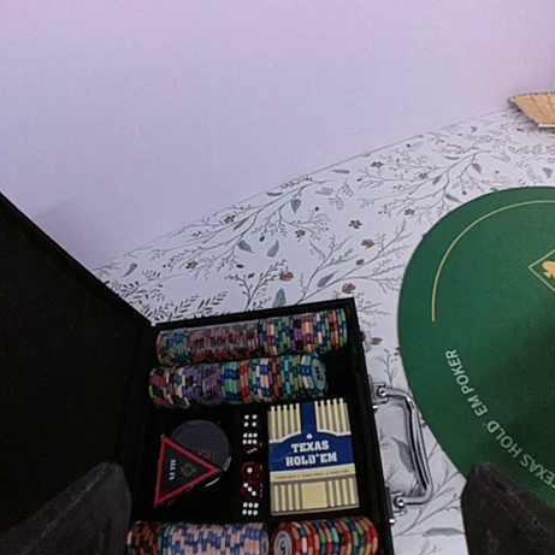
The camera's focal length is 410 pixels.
- Which side of the fingers is the black case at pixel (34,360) on, and how far over?
[A] left by 200 mm [B] right by 200 mm
- A
- How far ahead along the tool axis is the black case from the TCP?
[A] 245 mm [B] 156 mm
- B
